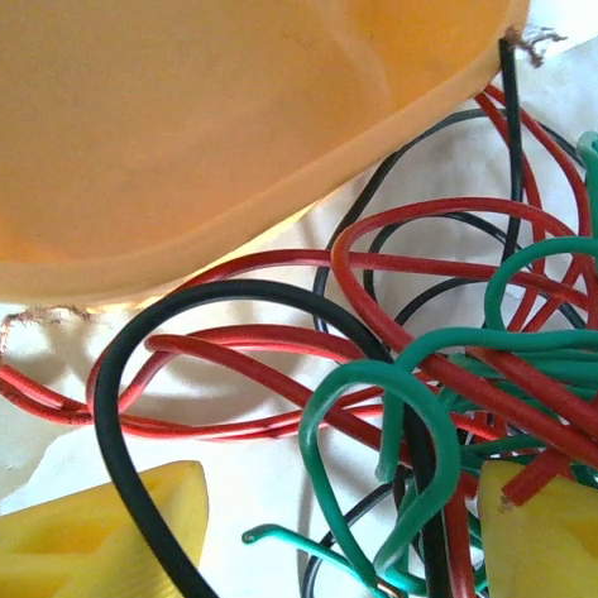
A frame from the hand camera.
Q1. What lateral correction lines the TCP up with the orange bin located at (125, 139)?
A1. For the orange bin located at (125, 139): 64 millimetres to the left.

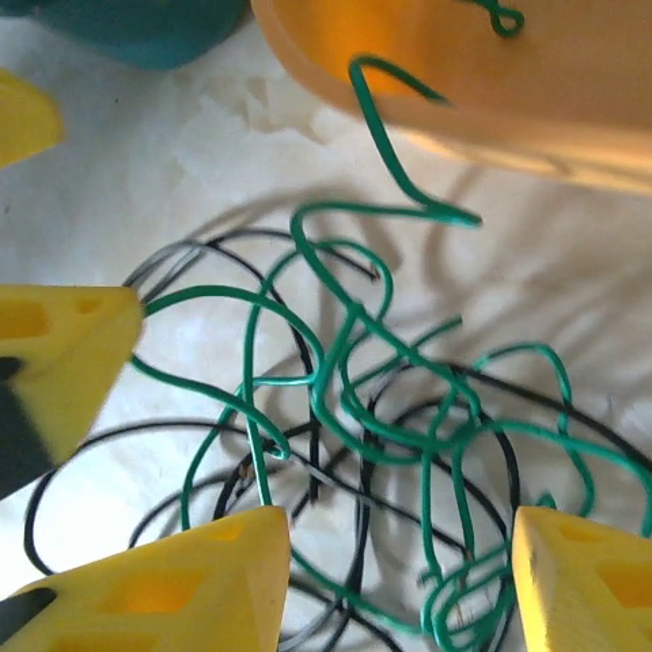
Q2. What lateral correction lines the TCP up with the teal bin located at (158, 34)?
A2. For the teal bin located at (158, 34): 87 millimetres to the left.

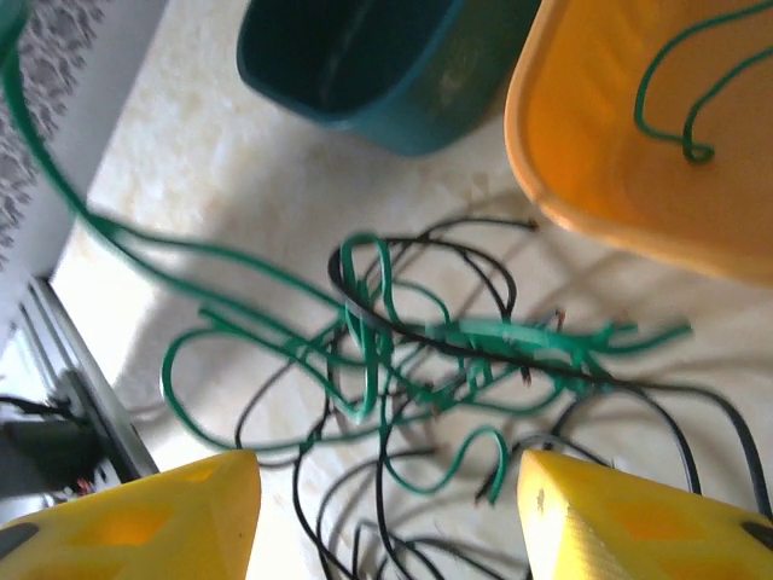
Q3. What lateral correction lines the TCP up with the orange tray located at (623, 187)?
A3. For the orange tray located at (623, 187): 97 millimetres to the right.

